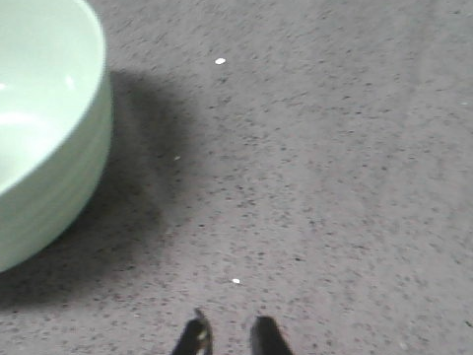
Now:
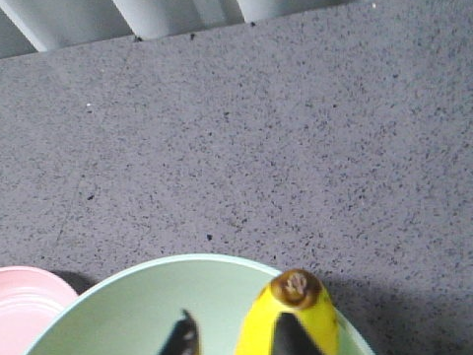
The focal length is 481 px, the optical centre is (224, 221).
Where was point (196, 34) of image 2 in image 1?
out of view
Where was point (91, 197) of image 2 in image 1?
out of view
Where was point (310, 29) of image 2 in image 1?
out of view
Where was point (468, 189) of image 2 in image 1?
[206, 20]
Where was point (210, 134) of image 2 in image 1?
out of view
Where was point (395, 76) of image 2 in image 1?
out of view
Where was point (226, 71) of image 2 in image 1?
out of view
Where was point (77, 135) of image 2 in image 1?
out of view
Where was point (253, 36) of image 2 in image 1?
out of view
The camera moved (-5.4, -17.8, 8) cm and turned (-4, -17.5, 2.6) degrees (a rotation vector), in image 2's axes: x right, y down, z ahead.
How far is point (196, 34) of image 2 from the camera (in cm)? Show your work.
Match in image 1: out of view, so can't triangulate
Depth by eye ~ 48.9 cm
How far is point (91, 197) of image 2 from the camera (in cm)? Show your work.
Match in image 1: out of view, so can't triangulate
Depth by eye ~ 42.1 cm
